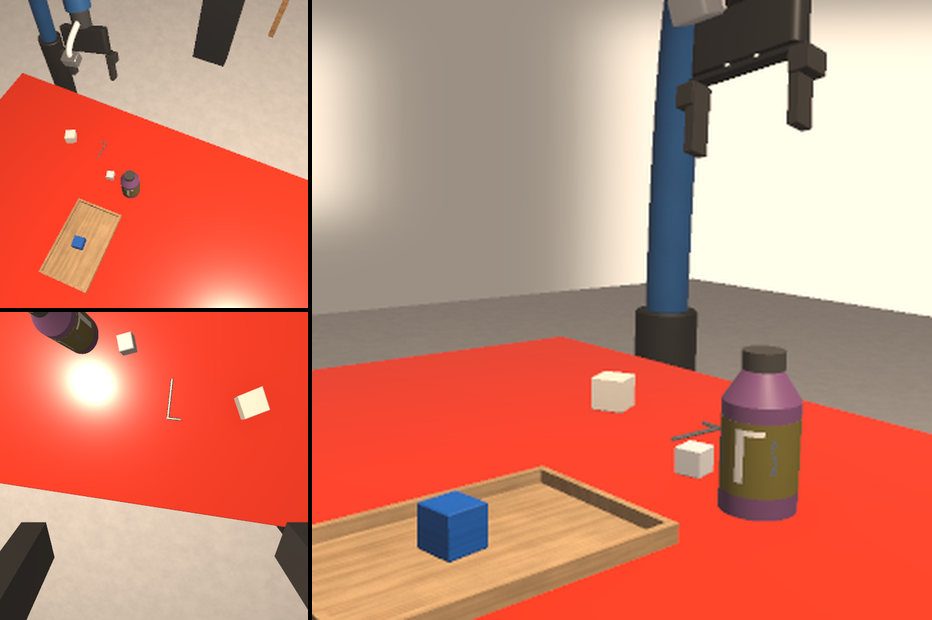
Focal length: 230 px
Operator: Can you tell how far the spot at pixel column 110, row 440 is from the camera? Roughly is fine.
Robot: 37 cm
Operator: Report the depth value at the cube seen at column 252, row 403. Roughly is fine.
Robot: 29 cm
Operator: Estimate how far from the lens the hex key seen at column 169, row 403 is. Roughly is fine.
Robot: 34 cm
Operator: The bottle seen at column 68, row 329 is how far from the camera? Roughly is fine.
Robot: 27 cm
Operator: Is the spot at pixel column 3, row 468 at a shallower depth than the spot at pixel column 230, row 510?
Robot: no
Operator: From where this photo was taken, how far away is the spot at pixel column 141, row 433? Roughly is fine.
Robot: 36 cm
Operator: Depth reading at the spot at pixel column 62, row 532? Roughly is fine.
Robot: 122 cm
Operator: whether the spot at pixel column 252, row 410 is farther from the viewer than the spot at pixel column 73, row 489
Robot: no
